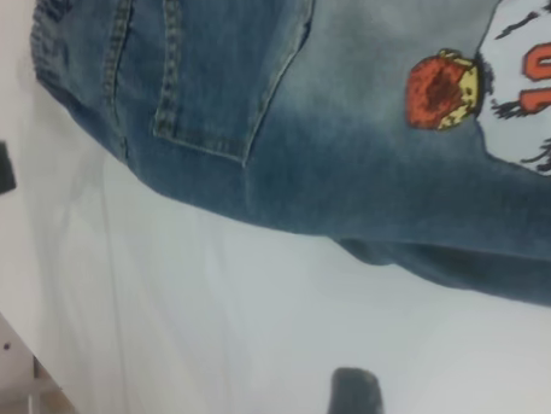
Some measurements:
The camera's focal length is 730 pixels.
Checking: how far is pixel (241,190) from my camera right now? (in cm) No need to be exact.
~32 centimetres
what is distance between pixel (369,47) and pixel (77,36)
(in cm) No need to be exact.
~23 centimetres
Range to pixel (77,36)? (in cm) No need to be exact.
~43 centimetres
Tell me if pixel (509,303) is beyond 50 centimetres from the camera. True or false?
false
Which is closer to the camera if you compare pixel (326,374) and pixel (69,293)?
pixel (326,374)
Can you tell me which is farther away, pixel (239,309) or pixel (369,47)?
pixel (239,309)
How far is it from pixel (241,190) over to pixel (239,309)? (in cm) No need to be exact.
~9 centimetres
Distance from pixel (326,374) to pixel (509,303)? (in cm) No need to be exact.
~11 centimetres
